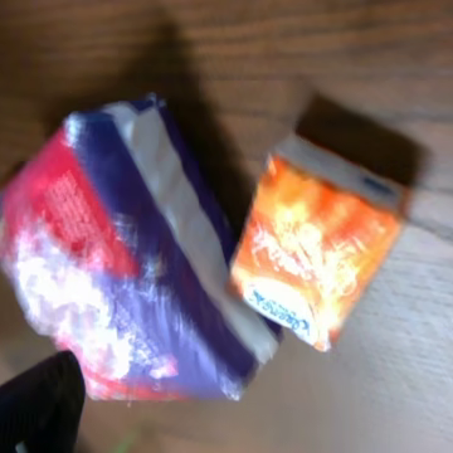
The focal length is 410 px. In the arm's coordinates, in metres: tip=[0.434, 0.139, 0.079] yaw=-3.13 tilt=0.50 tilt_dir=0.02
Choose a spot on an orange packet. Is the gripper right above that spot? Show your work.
Orange packet: pixel (325, 222)
Spot straight below the gripper: (351, 271)
Offset right in the image ≈ -0.011 m
Offset up in the image ≈ 0.015 m
Image right, in the arm's axes = (cos(yaw), sin(yaw)) = (cos(-3.13), sin(-3.13)) = (-1.000, -0.012)
Image up, in the arm's axes = (-sin(yaw), cos(yaw)) = (0.012, -1.000)
Move = offset right * image right + offset up * image up = -0.011 * (-1.000, -0.012) + 0.015 * (0.012, -1.000) = (0.011, -0.015) m
Goal = tip + move = (0.434, 0.139) + (0.011, -0.015) = (0.445, 0.124) m
Length of the move = sqrt(0.011^2 + (-0.015)^2) = 0.019 m
Lined up (within 0.02 m)? 0.019 < 0.02, so yes
